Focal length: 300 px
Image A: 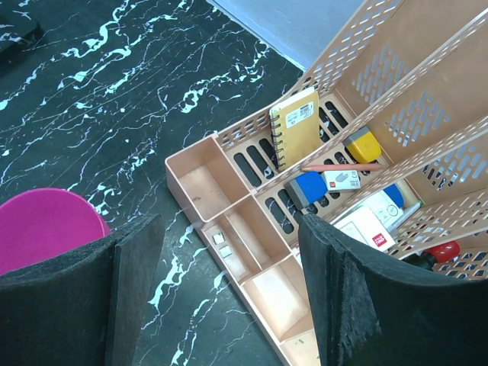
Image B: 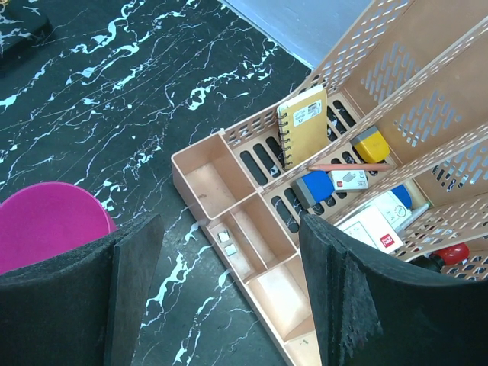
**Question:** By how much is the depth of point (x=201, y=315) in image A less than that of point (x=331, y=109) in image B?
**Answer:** 4.8 in

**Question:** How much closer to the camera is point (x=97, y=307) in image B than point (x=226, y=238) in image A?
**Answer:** 12.1 in

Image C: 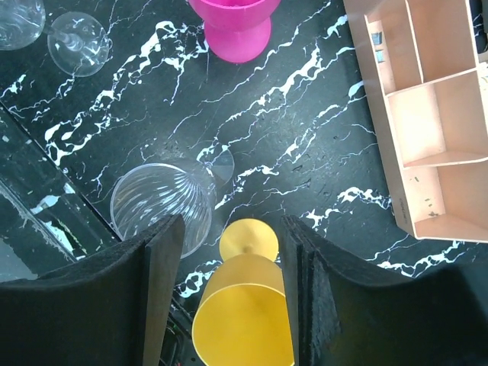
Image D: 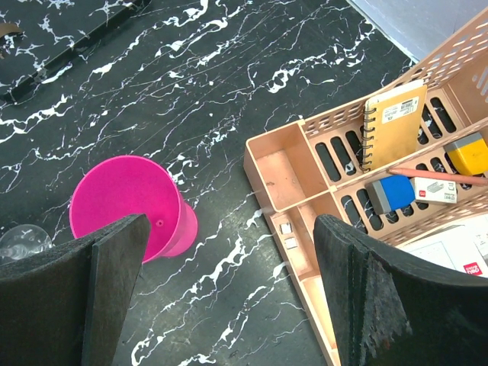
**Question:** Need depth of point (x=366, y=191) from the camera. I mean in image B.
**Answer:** 17.3 in

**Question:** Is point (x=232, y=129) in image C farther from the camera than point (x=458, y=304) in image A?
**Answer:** yes

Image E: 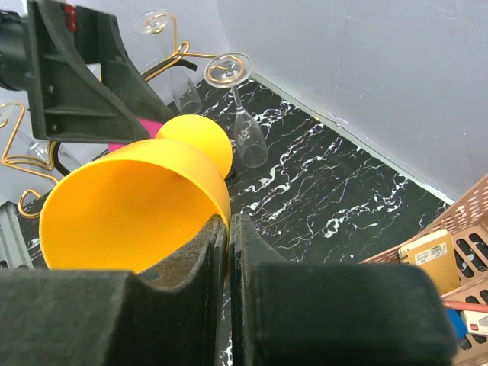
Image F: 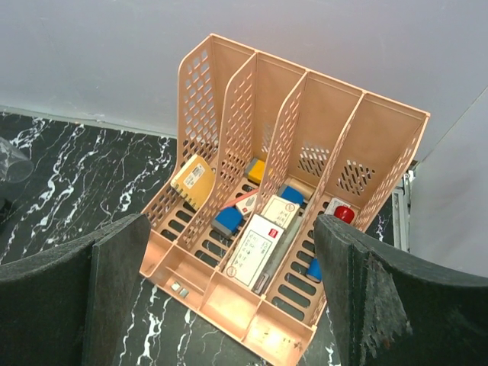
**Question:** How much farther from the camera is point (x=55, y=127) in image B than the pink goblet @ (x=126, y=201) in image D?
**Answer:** 4.2 in

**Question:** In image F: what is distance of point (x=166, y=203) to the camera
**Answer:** 22.0 in

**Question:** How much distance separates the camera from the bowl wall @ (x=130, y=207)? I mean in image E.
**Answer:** 7.2 in

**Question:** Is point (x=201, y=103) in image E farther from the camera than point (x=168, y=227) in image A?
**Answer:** yes

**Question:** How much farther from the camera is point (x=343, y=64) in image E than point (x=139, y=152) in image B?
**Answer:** 6.6 in

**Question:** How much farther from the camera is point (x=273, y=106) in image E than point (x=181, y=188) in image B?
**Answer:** 15.3 in

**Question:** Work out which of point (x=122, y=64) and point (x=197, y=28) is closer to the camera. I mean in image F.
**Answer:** point (x=197, y=28)

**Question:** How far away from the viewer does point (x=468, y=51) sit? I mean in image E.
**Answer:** 15.5 in

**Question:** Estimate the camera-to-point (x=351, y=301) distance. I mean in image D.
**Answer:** 4.1 in

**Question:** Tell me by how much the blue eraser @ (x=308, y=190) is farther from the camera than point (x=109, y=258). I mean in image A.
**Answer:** 13.1 in

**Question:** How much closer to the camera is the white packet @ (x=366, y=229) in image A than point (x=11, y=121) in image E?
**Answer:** 12.5 in

